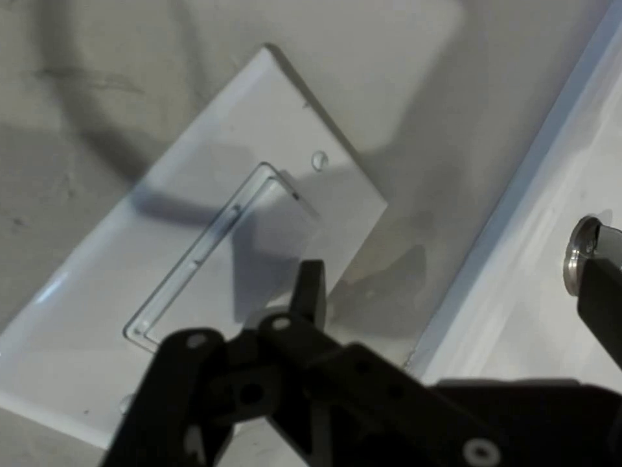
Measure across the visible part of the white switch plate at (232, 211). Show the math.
Actual size ≈ 12.0 cm
Edge pixels: (55, 428), (330, 131)
Apparent size = √((330 - 55)² + (428 - 131)²) = 405 px
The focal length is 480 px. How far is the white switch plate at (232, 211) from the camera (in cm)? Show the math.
Distance = focal length × actual size / apparent size = 480 × 12.0 / 405 = 14.2 cm
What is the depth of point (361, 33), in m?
0.180
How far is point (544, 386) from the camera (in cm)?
9.7
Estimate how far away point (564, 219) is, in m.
0.333
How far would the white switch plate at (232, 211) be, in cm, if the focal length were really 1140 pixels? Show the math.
Distance = focal length × actual size / apparent size = 1140 × 12.0 / 405 = 33.8 cm
